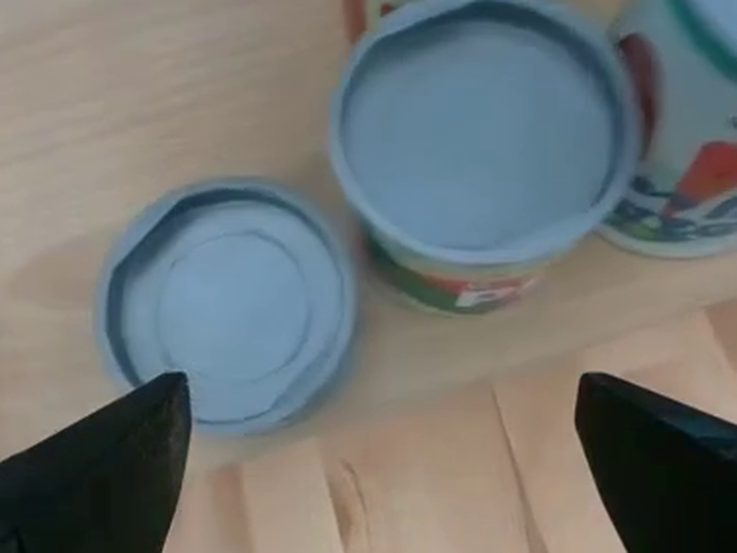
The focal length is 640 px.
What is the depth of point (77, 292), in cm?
19.3
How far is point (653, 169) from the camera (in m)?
0.140
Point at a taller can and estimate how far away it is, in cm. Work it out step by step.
Position in the image: (483, 127)
Opposite edges: (364, 225), (601, 34)
Size in the image = sqrt((601 - 364)^2 + (225 - 34)^2) = 304 px
Real size: about 6.4 cm
Depth = focal length * real size / size in the image = 640 * 6.4 / 304 = 13.5 cm
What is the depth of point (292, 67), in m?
0.205
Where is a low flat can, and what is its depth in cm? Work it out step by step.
Position in the image: (225, 303)
Opposite edges: (123, 233), (338, 368)
Size in the image = sqrt((338 - 123)^2 + (368 - 233)^2) = 254 px
Real size: about 6.3 cm
Depth = focal length * real size / size in the image = 640 * 6.3 / 254 = 15.9 cm
